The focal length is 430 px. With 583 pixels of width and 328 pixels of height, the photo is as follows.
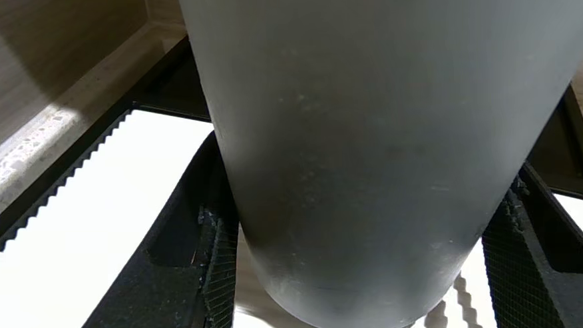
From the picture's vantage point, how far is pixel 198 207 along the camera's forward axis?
0.10 m

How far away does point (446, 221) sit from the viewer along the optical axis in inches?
3.03

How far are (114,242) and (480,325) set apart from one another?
117 millimetres

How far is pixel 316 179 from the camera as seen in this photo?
0.07 metres

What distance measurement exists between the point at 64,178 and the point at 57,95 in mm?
97

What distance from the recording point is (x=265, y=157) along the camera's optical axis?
0.07m

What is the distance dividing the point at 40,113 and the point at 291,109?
21.7cm

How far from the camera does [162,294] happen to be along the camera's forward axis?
0.08 metres

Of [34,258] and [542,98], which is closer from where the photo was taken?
[542,98]

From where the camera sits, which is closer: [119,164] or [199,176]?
[199,176]

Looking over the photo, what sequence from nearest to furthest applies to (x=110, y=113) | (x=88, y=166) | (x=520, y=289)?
(x=520, y=289)
(x=88, y=166)
(x=110, y=113)

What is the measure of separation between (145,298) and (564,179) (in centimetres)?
16.6

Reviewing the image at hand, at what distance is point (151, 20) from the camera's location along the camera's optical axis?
0.31 meters

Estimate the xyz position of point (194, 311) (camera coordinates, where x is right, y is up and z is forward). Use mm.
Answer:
(-17, -25, 77)

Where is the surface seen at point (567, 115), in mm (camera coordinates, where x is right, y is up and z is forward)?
(136, 24, 203)

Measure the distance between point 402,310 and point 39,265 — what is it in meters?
0.11

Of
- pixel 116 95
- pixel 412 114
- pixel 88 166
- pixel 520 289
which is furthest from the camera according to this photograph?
pixel 116 95

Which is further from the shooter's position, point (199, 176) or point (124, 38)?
point (124, 38)

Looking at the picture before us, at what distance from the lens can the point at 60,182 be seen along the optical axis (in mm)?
166

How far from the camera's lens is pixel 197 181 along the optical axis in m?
0.10

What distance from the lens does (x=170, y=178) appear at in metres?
0.17

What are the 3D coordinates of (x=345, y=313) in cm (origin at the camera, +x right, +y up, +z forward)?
(1.3, -3.6, 10.4)

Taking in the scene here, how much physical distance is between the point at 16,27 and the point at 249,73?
0.20m
